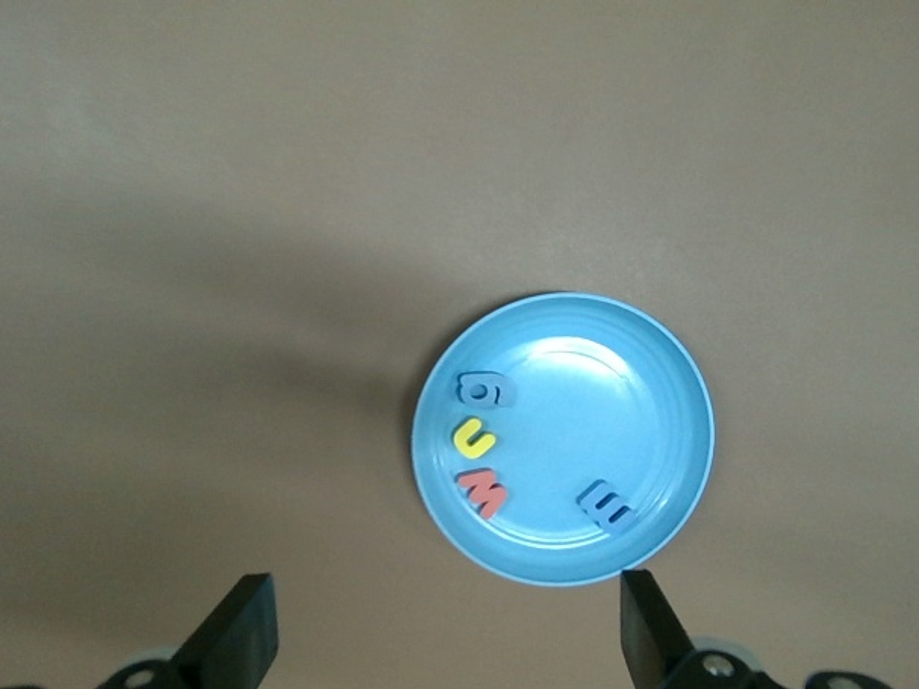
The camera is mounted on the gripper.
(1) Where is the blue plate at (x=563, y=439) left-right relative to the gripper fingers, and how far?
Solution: It comes to 0.064 m right.
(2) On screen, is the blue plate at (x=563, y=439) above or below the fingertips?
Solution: The blue plate at (x=563, y=439) appears above the fingertips in the frame.
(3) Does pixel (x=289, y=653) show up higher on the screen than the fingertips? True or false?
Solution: False.
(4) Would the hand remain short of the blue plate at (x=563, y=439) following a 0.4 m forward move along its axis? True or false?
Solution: False
